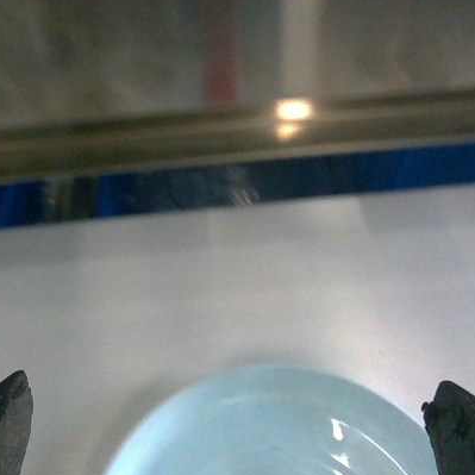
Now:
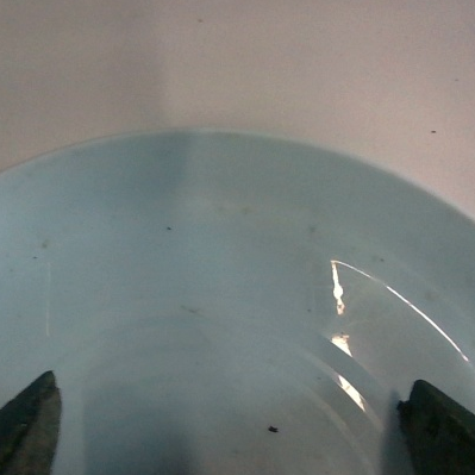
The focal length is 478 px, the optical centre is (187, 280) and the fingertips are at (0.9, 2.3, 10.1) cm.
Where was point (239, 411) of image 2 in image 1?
out of view
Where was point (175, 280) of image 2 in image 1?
[266, 433]
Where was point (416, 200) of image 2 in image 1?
[373, 395]
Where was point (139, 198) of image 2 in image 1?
[245, 392]
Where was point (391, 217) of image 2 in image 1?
[363, 402]
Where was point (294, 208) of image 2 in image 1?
[318, 397]
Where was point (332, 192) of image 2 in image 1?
[335, 390]
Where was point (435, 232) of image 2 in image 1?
[383, 410]
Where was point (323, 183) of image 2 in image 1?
[330, 386]
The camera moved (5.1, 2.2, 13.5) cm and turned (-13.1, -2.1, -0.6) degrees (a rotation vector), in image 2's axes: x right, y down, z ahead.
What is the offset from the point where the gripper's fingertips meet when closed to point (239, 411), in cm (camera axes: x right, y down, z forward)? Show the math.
Same point in image 1: out of view, so can't triangulate
Depth ~ 10.5 cm
Right of the camera = (x - centre x) * depth / focal length = (239 - 187) * 10.5 / 478 = 1.1 cm
Down from the camera = (y - centre y) * depth / focal length = (411 - 280) * 10.5 / 478 = 2.9 cm
From the fingertips = (right, down, depth) - fingertips = (1.1, 2.9, 10.5) - (0.9, 2.3, 10.1) = (0.2, 0.6, 0.4) cm
Would closing now pinch that exact spot? yes
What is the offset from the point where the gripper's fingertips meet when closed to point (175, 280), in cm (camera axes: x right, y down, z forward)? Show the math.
Same point in image 1: (266, 433)
Lens distortion: small
Corrected for the turn = (266, 433) rotated by (13.1, 2.1, 0.6) degrees = (279, 320)
Disparity in x = 279 - 175 = 104 px
Pixels from centre = 279 - 187 = 92 px
Depth = (focal length * move right - pixels from centre * move ahead) / disparity = (478 * 5.1 - 92 * 13.5) / 104 = (2437.8 - 1242) / 104 = 1195.8 / 104 = 11.5 cm
Right of the camera = (x - centre x) * depth / focal length = (175 - 187) * 11.5 / 478 = -0.3 cm
Down from the camera = (y - centre y) * depth / focal length = (280 - 280) * 11.5 / 478 = 0.0 cm
From the fingertips = (right, down, depth) - fingertips = (-0.3, 0.0, 11.5) - (0.9, 2.3, 10.1) = (-1.2, -2.3, 1.4) cm
Would closing now pinch that exact spot? no
